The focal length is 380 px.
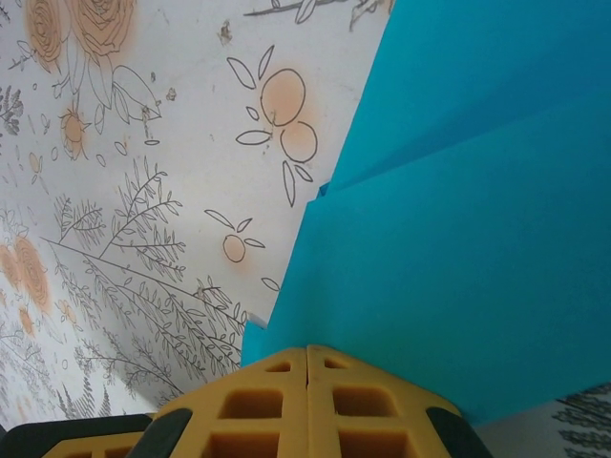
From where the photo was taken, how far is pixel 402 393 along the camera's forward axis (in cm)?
6.8

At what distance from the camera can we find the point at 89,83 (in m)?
0.127

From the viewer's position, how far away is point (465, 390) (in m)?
0.068

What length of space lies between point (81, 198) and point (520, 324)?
15.9 centimetres

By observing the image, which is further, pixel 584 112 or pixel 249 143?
pixel 249 143

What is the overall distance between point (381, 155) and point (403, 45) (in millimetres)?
19

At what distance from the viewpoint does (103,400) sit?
0.642ft

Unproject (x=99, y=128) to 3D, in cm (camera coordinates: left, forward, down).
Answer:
(7.2, 13.0, -3.5)

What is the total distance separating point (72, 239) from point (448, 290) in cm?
16.5

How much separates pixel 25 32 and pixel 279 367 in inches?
6.39

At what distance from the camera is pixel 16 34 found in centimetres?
15.1

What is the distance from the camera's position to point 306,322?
3.54 inches

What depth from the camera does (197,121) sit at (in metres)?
0.099

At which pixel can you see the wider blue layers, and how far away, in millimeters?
[458,239], 64 millimeters

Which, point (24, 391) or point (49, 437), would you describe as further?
point (24, 391)

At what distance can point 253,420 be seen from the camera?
0.061 m

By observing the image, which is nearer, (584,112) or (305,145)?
(584,112)

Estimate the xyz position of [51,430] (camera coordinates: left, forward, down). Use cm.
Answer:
(7.4, 10.7, 5.8)
